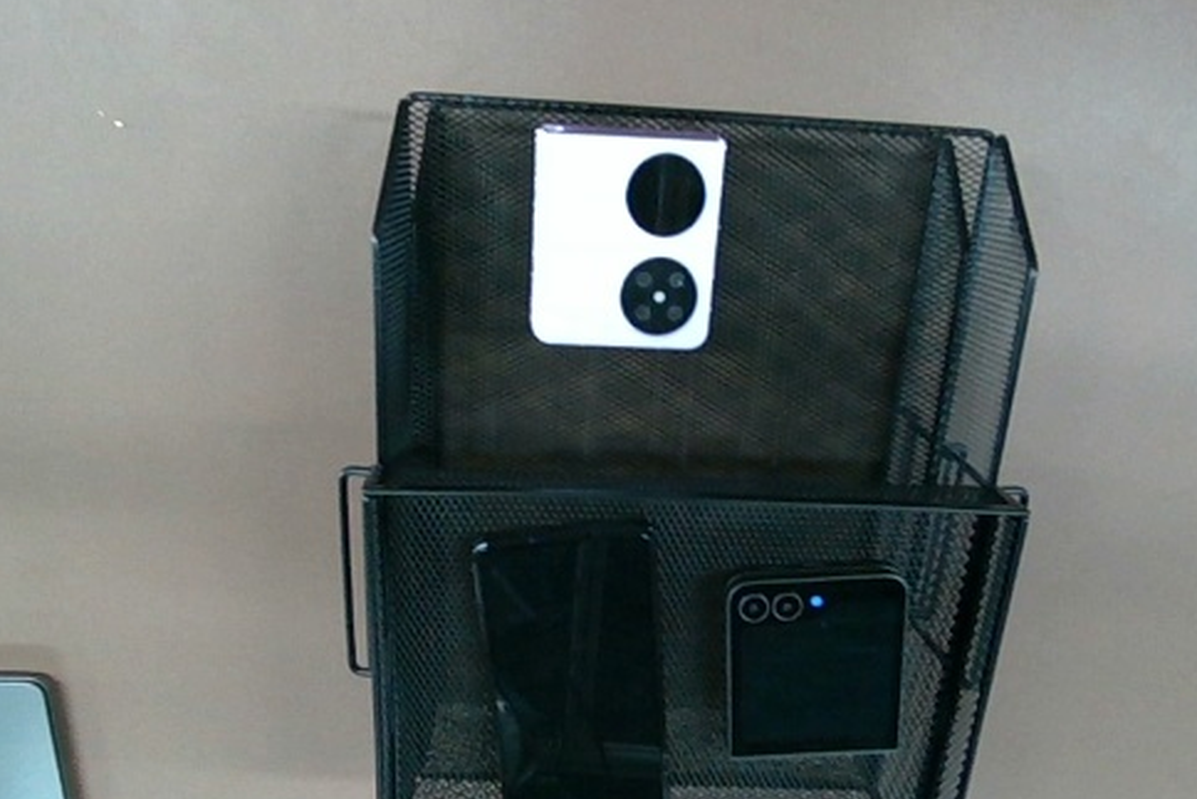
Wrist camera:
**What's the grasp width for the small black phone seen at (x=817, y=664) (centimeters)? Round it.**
7cm

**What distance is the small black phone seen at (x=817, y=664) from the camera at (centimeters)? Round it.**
39cm

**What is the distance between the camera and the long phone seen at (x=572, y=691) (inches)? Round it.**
15in

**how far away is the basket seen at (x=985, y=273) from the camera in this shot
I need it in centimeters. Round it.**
40cm

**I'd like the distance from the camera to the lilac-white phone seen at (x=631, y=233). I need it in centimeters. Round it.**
38cm

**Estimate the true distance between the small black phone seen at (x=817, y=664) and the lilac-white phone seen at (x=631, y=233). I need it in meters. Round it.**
0.19m

